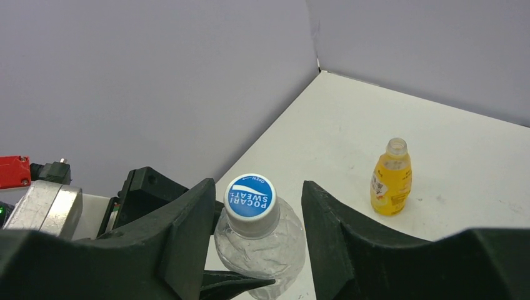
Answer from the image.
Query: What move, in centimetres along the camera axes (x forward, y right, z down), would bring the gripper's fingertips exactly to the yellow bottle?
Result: 32.9, 22.9, 4.3
